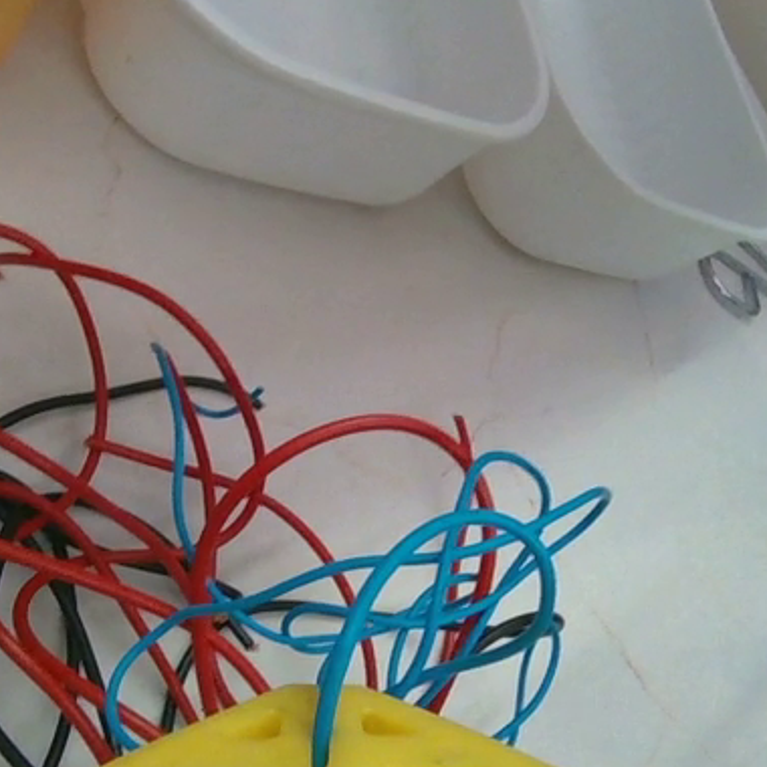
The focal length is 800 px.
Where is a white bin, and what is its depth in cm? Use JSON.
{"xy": [436, 79], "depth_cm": 32.7}
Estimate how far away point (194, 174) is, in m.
0.266
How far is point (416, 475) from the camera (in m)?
0.274
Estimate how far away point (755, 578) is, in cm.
36.7
